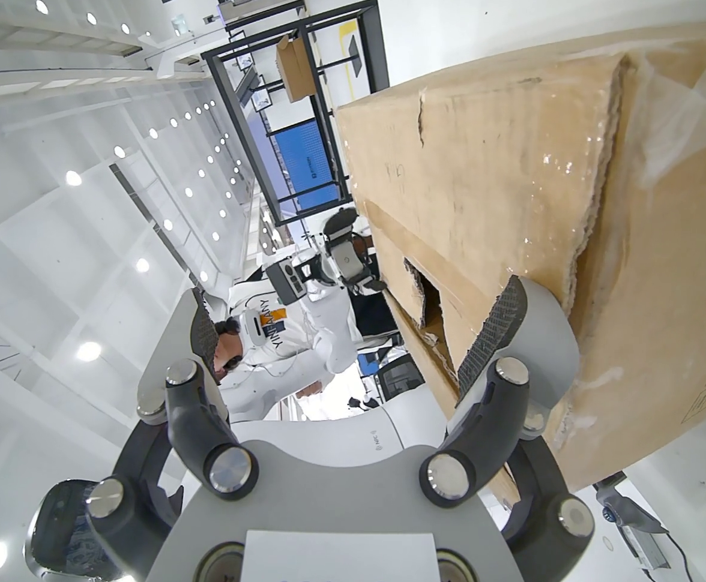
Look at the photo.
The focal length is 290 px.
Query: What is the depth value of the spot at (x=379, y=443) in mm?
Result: 541 mm
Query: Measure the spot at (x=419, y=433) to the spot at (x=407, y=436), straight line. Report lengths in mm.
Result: 24 mm
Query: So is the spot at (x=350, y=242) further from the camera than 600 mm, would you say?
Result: No
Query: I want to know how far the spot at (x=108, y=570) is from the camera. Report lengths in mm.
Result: 452 mm
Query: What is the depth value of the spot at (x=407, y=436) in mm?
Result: 541 mm
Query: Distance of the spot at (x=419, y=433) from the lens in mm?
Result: 539 mm
